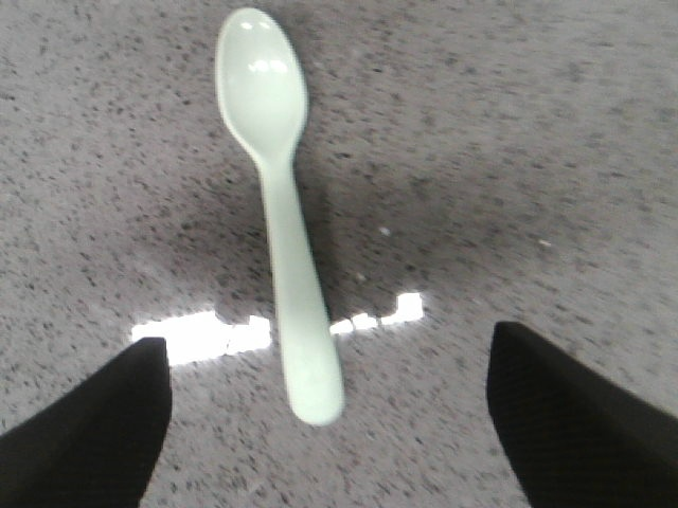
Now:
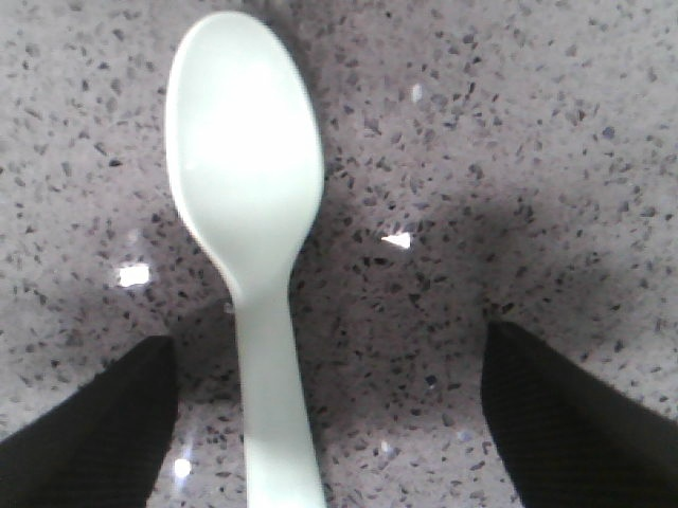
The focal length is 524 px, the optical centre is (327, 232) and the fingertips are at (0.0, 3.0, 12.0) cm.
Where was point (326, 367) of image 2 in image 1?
[319, 224]
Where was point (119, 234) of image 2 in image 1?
[190, 145]
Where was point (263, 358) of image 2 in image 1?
[280, 205]
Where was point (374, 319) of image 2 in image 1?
[345, 191]
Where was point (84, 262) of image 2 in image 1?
[170, 163]
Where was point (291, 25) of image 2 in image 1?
[282, 19]
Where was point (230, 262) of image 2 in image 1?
[256, 149]
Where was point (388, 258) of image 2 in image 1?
[349, 153]
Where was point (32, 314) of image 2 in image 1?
[139, 196]
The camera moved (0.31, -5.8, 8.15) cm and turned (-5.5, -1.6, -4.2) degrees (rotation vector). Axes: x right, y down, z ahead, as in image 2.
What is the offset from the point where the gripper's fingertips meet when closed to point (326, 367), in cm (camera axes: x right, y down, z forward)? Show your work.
Same point in image 1: (319, 224)
Lens distortion: small
Corrected for the turn = (319, 224) rotated by (5.5, 1.6, 4.2) degrees = (336, 173)
Shift in y = 173 - 367 = -194 px
Pixels from centre = 173 - 232 = -59 px
Depth = (focal length * move down - pixels from centre * move ahead) / shift = (524 * (-5.8) - (-59) * 8.15) / (-194) = (-3039.2 - (-480.85)) / (-194) = -2558.35 / (-194) = 13.2 cm
Right of the camera = (x - centre x) * depth / focal length = (326 - 327) * 13.2 / 524 = 0.0 cm
Down from the camera = (y - centre y) * depth / focal length = (367 - 232) * 13.2 / 524 = 3.4 cm
From the fingertips = (right, down, depth) - fingertips = (0.0, 3.4, 13.2) - (0.0, 3.0, 12.0) = (0.0, 0.4, 1.2) cm
Between the fingers? maybe
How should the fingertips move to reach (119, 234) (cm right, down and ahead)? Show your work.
Same point in image 1: (190, 145)
Lens distortion: small
Corrected for the turn = (190, 145) rotated by (5.5, 1.6, 4.2) degrees = (211, 84)
Shift in y = 84 - 234 = -150 px
Pixels from centre = 84 - 232 = -148 px
Depth = (focal length * move down - pixels from centre * move ahead) / shift = (524 * (-5.8) - (-148) * 8.15) / (-150) = (-3039.2 - (-1206.2)) / (-150) = -1833 / (-150) = 12.2 cm
Right of the camera = (x - centre x) * depth / focal length = (119 - 327) * 12.2 / 524 = -4.8 cm
Down from the camera = (y - centre y) * depth / focal length = (234 - 232) * 12.2 / 524 = 0.0 cm
From the fingertips = (right, down, depth) - fingertips = (-4.8, 0.0, 12.2) - (0.0, 3.0, 12.0) = (-4.8, -3.0, 0.2) cm
Between the fingers? no
